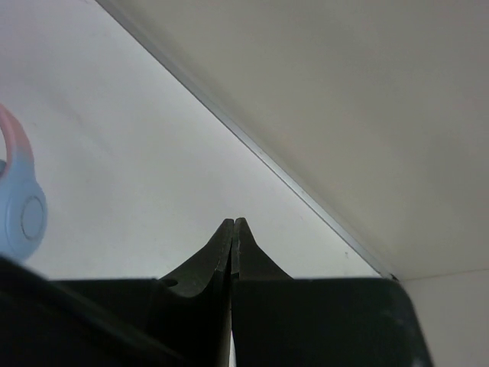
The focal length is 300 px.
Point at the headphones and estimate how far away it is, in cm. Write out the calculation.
Pixel: (23, 199)
Edge pixels: (23, 131), (23, 260)
Size in the image = 260 − 131 = 129 px
True size ≈ 9.9 cm
Depth = focal length × true size ÷ size in the image = 300 × 9.9 ÷ 129 = 23.0 cm
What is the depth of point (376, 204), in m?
0.610
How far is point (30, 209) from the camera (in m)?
0.219
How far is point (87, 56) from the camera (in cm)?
56.1
